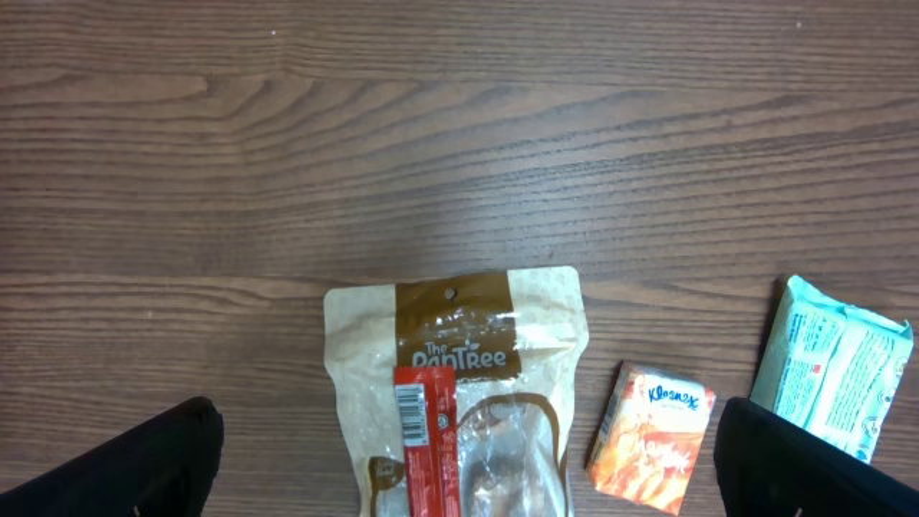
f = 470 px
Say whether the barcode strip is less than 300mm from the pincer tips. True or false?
true
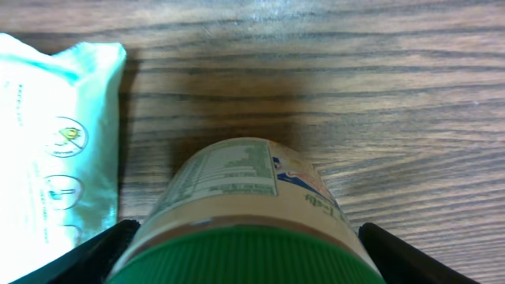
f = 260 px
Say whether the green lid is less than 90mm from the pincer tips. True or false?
true
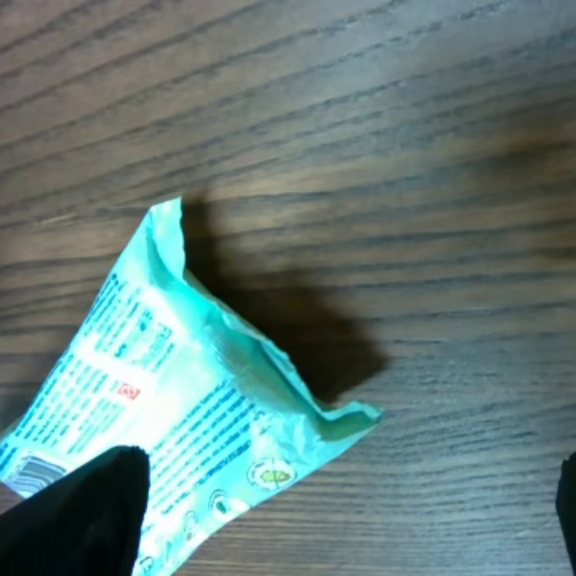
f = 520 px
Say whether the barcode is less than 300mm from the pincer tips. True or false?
true
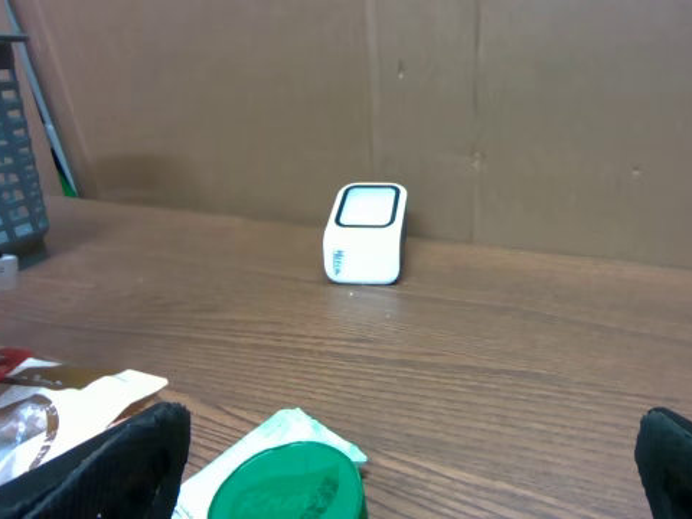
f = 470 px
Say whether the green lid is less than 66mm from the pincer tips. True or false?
false
